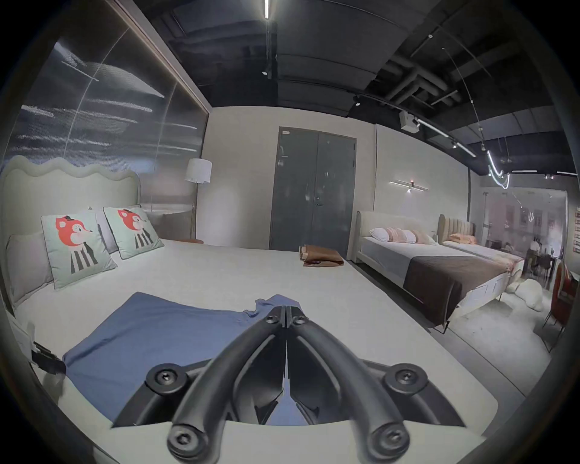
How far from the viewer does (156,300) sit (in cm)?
46.1

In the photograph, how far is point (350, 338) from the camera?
1.374 ft

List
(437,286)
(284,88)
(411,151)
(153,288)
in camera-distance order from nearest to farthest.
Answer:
(153,288), (437,286), (284,88), (411,151)

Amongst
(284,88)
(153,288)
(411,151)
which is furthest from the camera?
(411,151)

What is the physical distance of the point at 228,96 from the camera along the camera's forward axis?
2526 mm

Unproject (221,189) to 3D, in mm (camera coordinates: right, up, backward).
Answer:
(-1197, 749, -2779)

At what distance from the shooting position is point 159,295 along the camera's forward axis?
502mm

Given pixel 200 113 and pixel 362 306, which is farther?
pixel 200 113

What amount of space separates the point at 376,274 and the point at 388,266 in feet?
1.452

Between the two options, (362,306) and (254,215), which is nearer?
(362,306)

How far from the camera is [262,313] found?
51.2 centimetres

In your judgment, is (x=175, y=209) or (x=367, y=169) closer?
(x=175, y=209)

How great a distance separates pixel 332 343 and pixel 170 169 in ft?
8.548

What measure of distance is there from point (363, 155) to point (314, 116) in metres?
1.170

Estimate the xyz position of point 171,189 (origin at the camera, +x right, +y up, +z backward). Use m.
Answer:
(-1.645, 0.604, -1.962)

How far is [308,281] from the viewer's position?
823mm

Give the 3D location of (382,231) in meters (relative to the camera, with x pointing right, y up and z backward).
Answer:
(1.512, 0.028, -2.566)

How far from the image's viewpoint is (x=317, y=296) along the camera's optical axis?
0.672m

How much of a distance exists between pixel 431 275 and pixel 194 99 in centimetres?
387.1

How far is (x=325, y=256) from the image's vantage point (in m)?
1.090

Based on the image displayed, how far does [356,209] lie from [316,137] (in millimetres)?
1501

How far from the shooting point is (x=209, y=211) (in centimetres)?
280.6

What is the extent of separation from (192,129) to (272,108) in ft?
4.823
